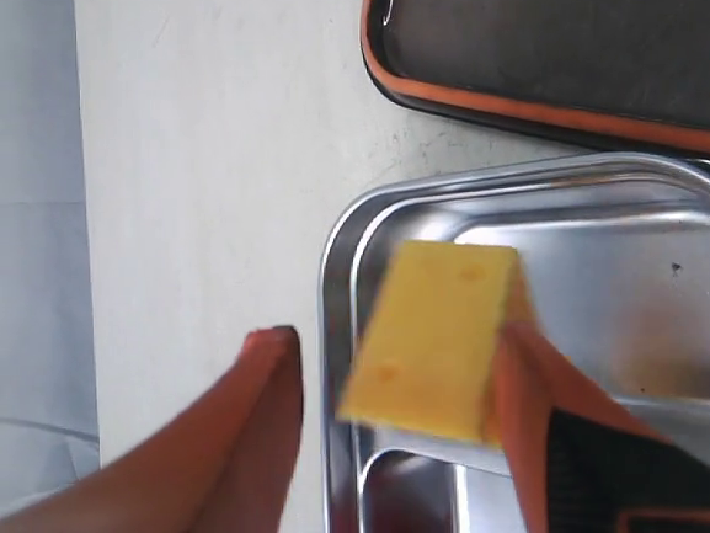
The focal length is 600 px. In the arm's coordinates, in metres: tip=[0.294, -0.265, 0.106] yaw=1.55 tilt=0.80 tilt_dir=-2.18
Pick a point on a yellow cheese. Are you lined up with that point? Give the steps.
Yellow cheese: pixel (436, 335)
Going straight down, the gripper lands at: (420, 366)
Offset right in the image ≈ -0.001 m
Offset up in the image ≈ 0.005 m
Image right, in the arm's axes = (cos(yaw), sin(yaw)) = (cos(1.55), sin(1.55)) = (0.021, 1.000)
Image up, in the arm's axes = (-sin(yaw), cos(yaw)) = (-1.000, 0.021)
Move = offset right · image right + offset up · image up = -0.001 · (0.021, 1.000) + 0.005 · (-1.000, 0.021) = (-0.005, -0.001) m
Goal = tip + move = (0.294, -0.265) + (-0.005, -0.001) = (0.289, -0.266) m
Length of the move = √((-0.005)² + (-0.001)²) = 0.005 m
Lined up (within 0.02 m)? 0.005 < 0.02, so yes
